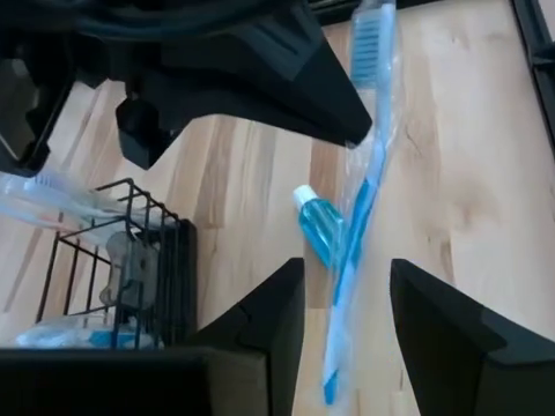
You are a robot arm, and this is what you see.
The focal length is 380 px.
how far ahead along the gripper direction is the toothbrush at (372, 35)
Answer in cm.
6.6 centimetres
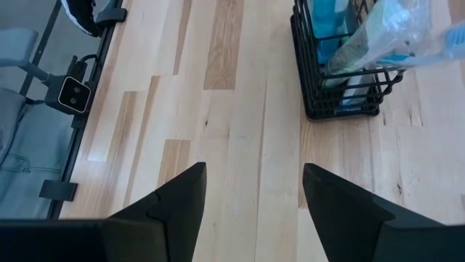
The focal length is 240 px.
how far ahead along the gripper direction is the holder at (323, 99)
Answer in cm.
14.1 centimetres
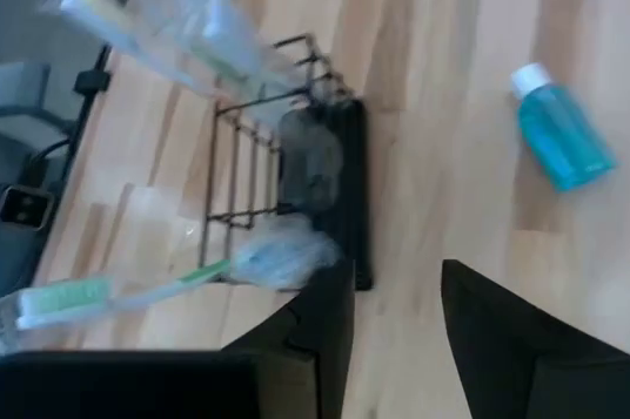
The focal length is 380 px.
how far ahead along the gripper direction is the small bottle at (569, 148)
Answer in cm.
15.1 centimetres
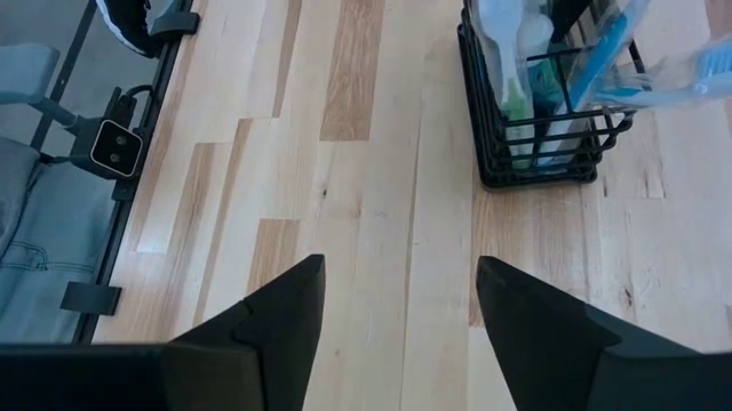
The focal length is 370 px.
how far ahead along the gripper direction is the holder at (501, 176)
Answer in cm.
16.7 centimetres
